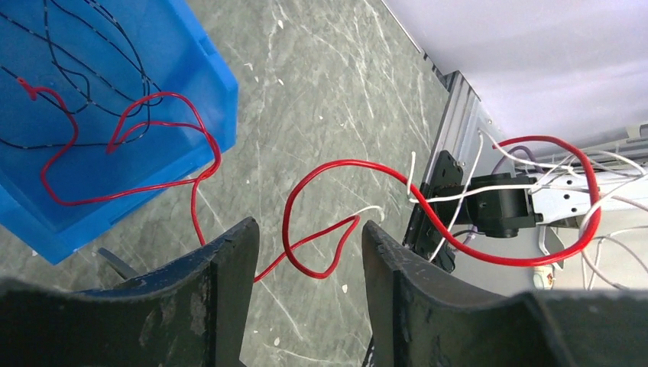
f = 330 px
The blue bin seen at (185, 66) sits 243 mm from the camera.
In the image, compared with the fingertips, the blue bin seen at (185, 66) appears higher.
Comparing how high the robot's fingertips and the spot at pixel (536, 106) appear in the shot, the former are lower.
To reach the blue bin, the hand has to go left.
